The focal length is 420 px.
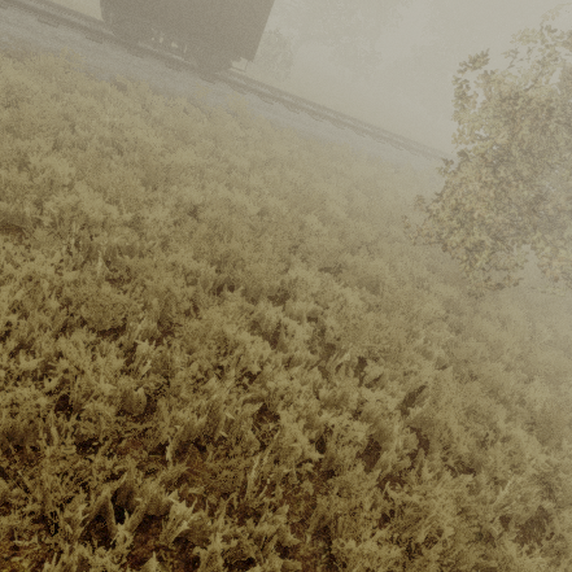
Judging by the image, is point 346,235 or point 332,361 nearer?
point 332,361

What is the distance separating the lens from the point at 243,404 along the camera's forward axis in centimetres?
453

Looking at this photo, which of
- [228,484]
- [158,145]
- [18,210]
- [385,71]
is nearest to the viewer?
[228,484]

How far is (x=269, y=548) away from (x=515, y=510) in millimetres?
2954

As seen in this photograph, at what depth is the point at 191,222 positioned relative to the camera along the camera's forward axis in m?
6.38

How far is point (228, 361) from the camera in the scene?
474 cm

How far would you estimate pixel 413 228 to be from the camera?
10.4 m

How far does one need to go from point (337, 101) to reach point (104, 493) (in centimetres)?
2438

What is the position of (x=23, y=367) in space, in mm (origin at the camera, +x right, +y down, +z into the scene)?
(-1987, 593, 3522)

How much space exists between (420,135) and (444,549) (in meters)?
26.5

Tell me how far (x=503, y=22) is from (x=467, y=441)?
32.4 m

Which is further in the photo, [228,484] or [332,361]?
[332,361]

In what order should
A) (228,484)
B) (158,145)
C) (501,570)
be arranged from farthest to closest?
(158,145), (501,570), (228,484)

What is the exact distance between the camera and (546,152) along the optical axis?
283 inches

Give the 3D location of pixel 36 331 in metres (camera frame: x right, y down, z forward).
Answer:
(-2.23, 0.37, 4.11)

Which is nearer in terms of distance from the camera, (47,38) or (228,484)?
(228,484)

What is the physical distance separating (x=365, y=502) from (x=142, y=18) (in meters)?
12.6

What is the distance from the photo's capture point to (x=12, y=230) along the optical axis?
5.36 meters

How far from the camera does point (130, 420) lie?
4043 mm

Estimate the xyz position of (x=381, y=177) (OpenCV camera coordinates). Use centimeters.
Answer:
(308, -351, 1267)

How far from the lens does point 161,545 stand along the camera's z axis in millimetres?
3399

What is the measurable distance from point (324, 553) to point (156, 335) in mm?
2671

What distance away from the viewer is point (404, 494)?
13.2 feet
